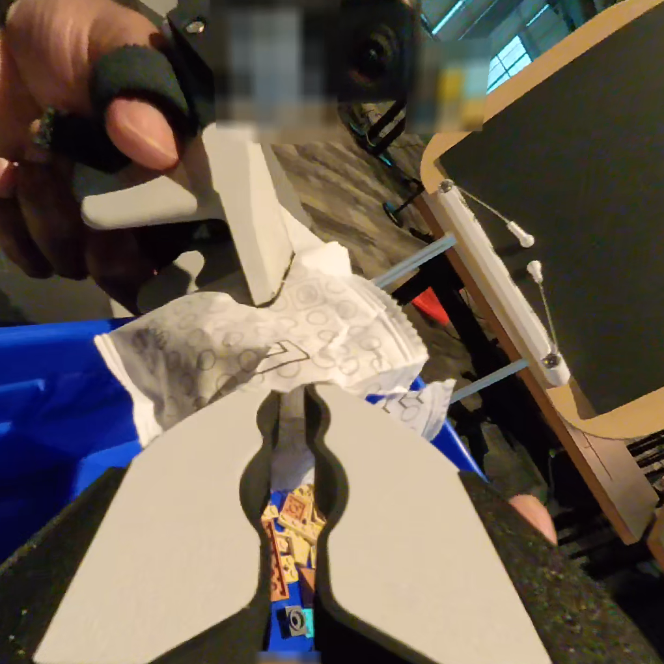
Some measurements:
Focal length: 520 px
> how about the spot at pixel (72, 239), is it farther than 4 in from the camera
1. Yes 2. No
1.
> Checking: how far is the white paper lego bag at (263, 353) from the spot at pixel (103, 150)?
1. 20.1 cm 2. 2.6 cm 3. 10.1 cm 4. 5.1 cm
3.
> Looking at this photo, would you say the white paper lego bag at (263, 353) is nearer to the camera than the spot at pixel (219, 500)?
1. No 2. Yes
1.
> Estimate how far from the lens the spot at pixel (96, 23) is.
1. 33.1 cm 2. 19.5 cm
2.
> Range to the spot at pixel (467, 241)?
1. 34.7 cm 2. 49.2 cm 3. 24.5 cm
2.
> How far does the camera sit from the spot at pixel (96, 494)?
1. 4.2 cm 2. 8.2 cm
2.
